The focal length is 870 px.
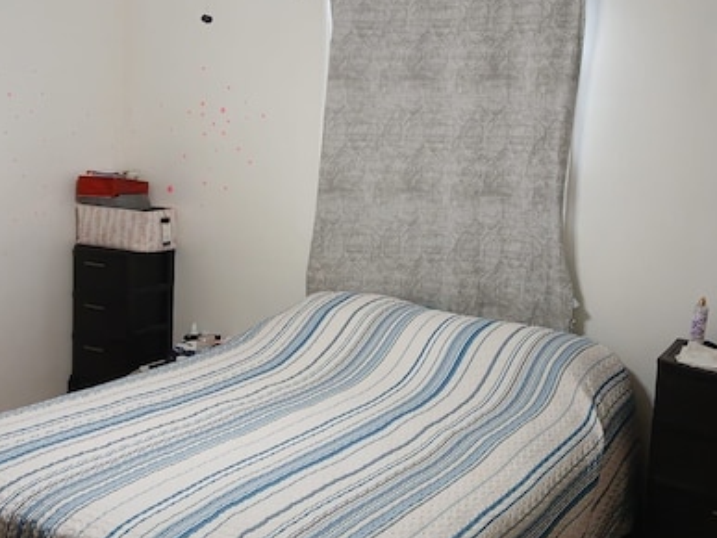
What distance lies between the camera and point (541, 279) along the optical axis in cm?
315

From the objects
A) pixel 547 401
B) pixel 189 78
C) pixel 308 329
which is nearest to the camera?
pixel 547 401

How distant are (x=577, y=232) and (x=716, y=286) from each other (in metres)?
0.50

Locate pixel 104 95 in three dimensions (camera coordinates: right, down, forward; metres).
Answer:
(-1.16, -0.79, 3.95)

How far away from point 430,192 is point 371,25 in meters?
0.70

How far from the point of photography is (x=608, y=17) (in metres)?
3.03

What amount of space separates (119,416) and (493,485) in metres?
1.00

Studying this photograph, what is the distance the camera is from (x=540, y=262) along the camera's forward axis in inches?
124

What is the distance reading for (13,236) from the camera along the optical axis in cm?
364

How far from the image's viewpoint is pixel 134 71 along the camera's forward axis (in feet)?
13.2

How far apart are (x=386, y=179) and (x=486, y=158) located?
0.42m

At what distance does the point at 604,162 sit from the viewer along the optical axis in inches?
122

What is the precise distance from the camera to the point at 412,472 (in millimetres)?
2123

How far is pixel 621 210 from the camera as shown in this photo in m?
3.08

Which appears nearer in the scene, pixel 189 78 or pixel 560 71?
pixel 560 71

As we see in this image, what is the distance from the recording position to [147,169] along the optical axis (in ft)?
13.2

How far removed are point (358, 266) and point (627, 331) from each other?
1053 millimetres

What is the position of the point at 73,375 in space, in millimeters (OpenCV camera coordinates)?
(-1287, 478, 3981)

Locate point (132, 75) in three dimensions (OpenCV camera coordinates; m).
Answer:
(-1.05, -0.90, 4.02)

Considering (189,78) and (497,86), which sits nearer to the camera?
(497,86)

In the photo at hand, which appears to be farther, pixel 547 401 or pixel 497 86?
pixel 497 86

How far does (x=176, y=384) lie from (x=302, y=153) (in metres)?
1.32

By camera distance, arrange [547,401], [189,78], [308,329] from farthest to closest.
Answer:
[189,78] > [308,329] > [547,401]
